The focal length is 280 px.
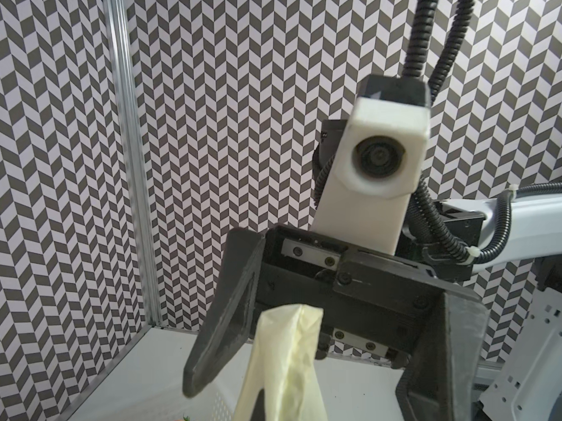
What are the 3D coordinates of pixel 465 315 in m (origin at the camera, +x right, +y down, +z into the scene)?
(0.077, 0.042, 0.121)

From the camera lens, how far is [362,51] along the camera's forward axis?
59.5 centimetres

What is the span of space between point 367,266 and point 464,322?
0.147 ft

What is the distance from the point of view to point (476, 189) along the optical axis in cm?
62.7

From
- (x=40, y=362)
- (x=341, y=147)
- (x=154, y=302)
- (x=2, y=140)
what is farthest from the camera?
(x=154, y=302)

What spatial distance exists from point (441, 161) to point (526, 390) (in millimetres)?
406

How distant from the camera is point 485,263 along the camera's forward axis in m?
0.246

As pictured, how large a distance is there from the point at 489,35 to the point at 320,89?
0.989 feet

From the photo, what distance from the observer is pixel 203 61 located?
2.084ft

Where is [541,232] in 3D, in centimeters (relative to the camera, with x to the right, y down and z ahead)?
(24.5, 2.0, 28.1)

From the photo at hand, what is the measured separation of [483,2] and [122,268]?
89.4 cm

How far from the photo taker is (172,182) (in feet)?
2.312

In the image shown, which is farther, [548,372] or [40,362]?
[40,362]

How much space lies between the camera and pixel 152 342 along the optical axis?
2.252ft

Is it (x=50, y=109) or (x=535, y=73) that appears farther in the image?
(x=535, y=73)

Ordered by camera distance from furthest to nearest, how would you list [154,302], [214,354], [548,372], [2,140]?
[154,302] → [2,140] → [548,372] → [214,354]

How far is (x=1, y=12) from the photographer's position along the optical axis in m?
0.416

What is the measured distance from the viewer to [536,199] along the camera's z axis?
0.966 ft

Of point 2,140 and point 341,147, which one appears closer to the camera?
point 341,147

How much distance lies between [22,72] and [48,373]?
48.6 centimetres

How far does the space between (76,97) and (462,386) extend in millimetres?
684

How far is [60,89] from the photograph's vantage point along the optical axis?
51.1cm

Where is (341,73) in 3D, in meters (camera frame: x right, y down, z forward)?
(0.120, -0.252, 0.608)
